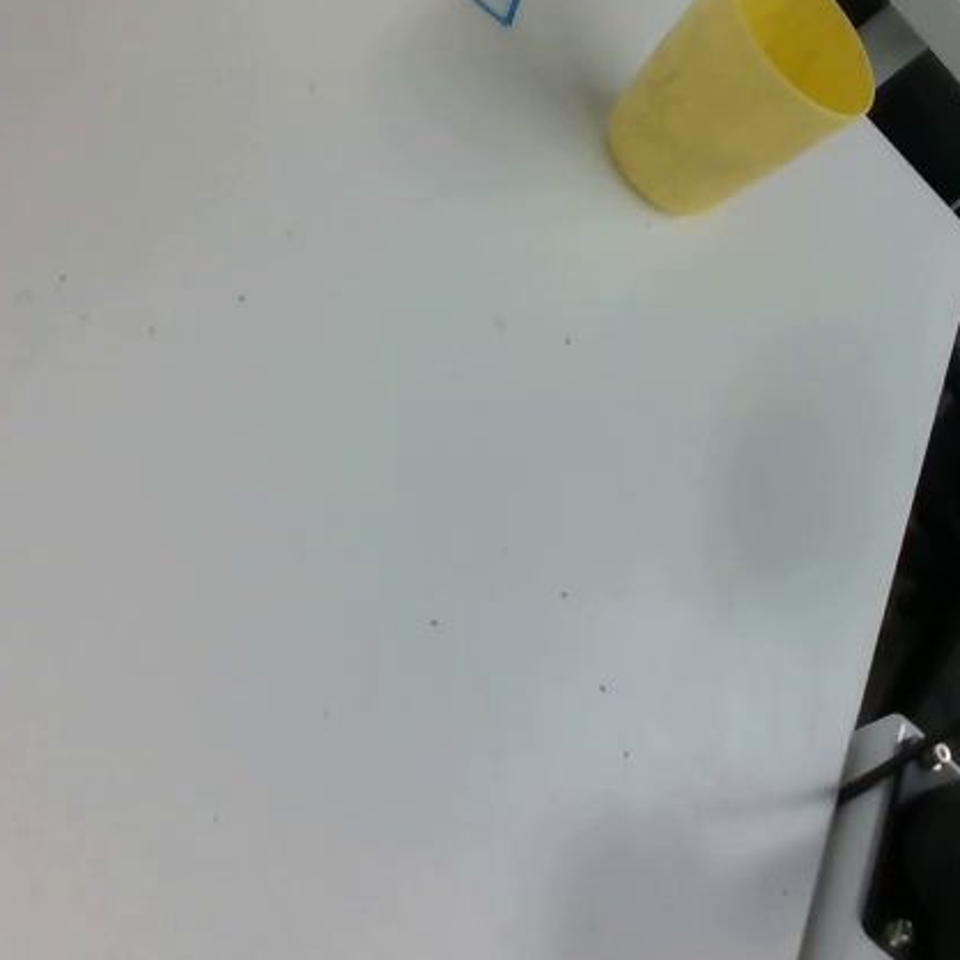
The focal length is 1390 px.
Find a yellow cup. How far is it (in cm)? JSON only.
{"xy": [761, 70], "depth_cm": 49.0}
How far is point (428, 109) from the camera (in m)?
0.496
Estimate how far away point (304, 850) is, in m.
0.316
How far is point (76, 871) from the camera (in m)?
0.280
